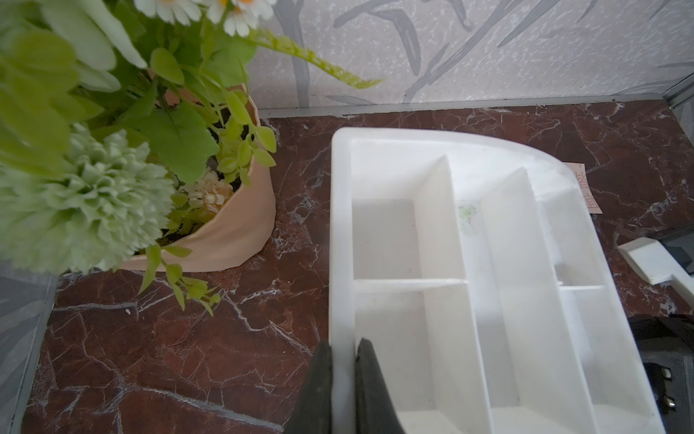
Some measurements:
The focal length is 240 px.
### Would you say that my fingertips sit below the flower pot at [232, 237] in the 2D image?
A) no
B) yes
B

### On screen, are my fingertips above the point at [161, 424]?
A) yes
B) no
A

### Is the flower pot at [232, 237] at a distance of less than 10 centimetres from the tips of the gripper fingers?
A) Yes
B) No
B

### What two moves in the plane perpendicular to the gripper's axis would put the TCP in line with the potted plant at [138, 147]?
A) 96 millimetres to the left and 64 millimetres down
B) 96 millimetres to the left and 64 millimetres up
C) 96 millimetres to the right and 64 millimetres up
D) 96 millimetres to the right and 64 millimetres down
B

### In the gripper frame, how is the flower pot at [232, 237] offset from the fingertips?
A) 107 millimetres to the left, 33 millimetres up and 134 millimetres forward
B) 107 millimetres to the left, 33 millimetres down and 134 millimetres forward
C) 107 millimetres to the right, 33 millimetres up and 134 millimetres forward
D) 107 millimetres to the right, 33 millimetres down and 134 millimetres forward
B

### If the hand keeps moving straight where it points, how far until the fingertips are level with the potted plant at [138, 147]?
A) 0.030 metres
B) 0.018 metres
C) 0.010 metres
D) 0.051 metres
D

